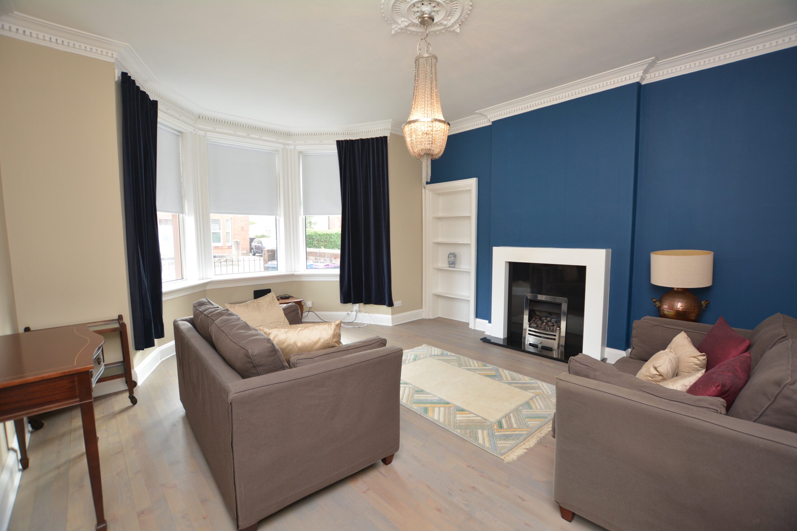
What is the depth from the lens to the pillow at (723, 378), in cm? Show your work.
Edge pixels: (687, 392), (749, 353)
Physical span across the line of sight ~ 33.9 cm
Apparent span = sqrt((749 - 687)**2 + (392 - 353)**2) = 73 px
Focal length ~ 330 px
Distance from the camera = focal length * physical span / apparent span = 330 * 33.9 / 73 = 153.2 cm
